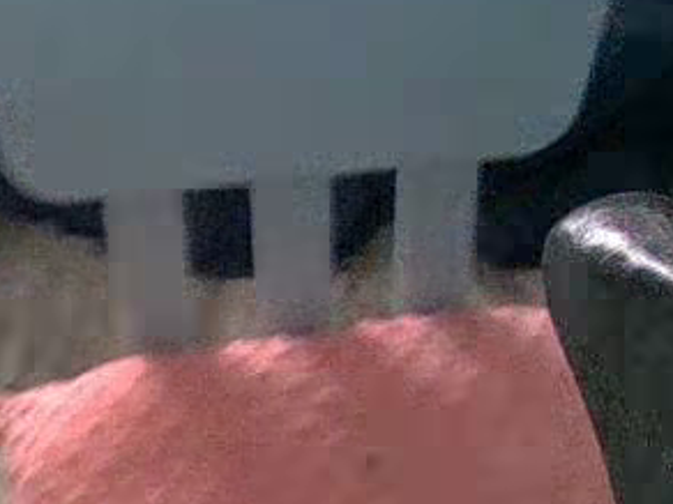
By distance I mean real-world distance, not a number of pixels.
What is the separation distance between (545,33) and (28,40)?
0.266 metres

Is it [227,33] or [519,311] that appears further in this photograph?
[519,311]

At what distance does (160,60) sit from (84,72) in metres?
0.039

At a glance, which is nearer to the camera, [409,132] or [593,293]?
[593,293]

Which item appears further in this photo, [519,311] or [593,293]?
[519,311]

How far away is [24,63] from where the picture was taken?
448 mm

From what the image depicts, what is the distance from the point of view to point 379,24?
1.575 feet

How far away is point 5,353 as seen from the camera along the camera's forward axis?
3.007 ft

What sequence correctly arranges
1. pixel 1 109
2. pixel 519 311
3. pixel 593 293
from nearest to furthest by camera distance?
pixel 593 293 < pixel 1 109 < pixel 519 311

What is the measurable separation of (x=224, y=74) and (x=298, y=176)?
0.075 metres

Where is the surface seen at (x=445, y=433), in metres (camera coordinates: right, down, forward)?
(0.054, 0.094, 0.508)

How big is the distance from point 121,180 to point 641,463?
43.5cm

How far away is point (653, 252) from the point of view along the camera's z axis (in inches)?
3.45

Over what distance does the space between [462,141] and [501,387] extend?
0.135 meters

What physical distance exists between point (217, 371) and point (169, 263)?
6.8 centimetres

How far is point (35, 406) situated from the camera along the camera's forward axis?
1.745 feet

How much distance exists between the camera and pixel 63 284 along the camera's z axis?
97.9 cm

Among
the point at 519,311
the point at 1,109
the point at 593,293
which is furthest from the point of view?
the point at 519,311

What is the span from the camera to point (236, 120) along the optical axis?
0.491 metres

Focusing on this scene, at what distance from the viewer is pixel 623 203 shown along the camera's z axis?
0.098m

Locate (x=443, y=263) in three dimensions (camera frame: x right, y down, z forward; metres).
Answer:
(0.061, 0.006, 0.580)

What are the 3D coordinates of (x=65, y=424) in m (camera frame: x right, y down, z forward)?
(-0.148, 0.094, 0.502)

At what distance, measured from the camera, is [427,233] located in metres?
0.568
